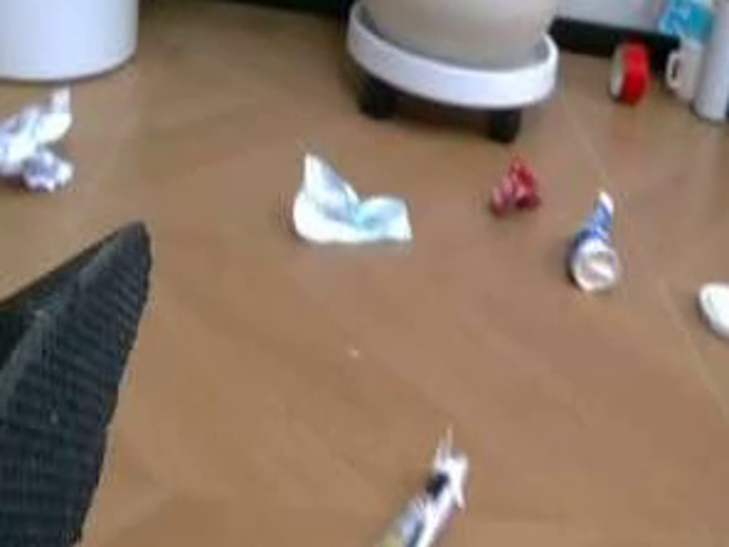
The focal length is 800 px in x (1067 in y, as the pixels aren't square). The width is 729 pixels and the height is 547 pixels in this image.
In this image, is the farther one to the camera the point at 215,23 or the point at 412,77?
the point at 215,23

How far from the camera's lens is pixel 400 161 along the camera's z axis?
4.233 ft

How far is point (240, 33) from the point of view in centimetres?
164.7

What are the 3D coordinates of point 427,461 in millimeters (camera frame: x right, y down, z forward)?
(64, 141, 797)

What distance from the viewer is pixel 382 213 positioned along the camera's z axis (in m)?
1.106

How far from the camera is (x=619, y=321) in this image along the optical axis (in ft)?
3.351

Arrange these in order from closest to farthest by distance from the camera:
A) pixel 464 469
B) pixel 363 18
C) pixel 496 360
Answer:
pixel 464 469
pixel 496 360
pixel 363 18

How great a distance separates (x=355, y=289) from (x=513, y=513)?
0.335 metres

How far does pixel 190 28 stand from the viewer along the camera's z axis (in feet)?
5.399

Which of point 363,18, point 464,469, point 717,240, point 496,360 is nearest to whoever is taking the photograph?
point 464,469

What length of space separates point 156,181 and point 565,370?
60.9 centimetres

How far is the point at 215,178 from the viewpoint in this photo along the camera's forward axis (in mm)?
1178

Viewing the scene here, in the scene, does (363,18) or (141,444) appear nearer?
(141,444)

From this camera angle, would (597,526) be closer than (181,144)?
Yes

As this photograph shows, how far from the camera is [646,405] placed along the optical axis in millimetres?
902

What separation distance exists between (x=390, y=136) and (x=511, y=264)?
35.3 centimetres

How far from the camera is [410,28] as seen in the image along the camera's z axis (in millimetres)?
1323

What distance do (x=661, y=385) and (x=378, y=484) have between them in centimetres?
38.3

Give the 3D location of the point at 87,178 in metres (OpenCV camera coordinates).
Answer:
(-0.391, -0.102, 1.133)

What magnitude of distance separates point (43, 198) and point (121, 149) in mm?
161

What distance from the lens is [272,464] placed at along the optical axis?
770mm

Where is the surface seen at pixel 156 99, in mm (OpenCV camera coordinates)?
(-354, -224, 1360)

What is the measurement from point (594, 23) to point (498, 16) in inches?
24.83
